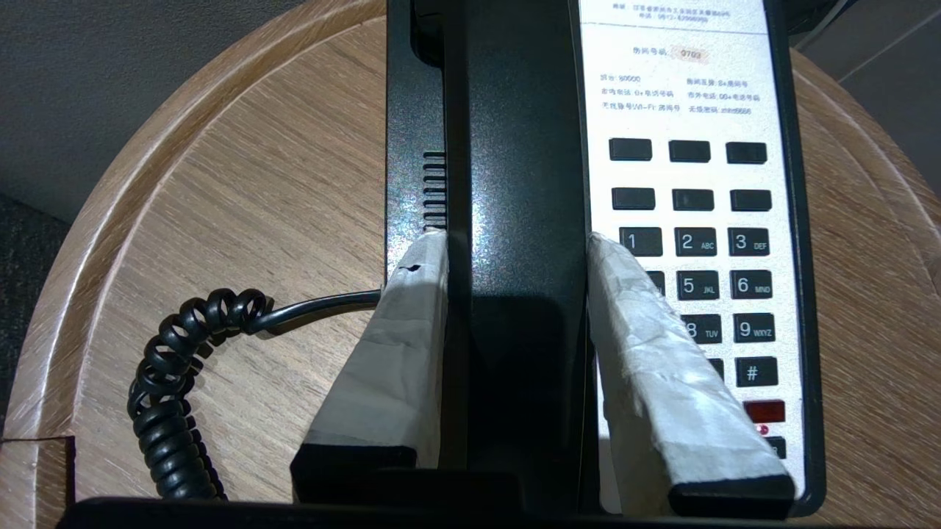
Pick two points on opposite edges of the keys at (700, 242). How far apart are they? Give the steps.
Actual span: about 1.5 cm
Endpoints: (675, 242), (716, 242)
Apparent span = 716 - 675 = 41 px
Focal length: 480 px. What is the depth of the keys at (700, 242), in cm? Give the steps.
Distance = focal length * actual span / apparent span = 480 * 1.5 / 41 = 17.6 cm
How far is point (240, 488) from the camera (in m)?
0.17
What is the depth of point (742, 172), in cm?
17.3
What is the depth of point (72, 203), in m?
0.48
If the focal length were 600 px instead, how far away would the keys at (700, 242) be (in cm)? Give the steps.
Distance = focal length * actual span / apparent span = 600 * 1.5 / 41 = 22.0 cm
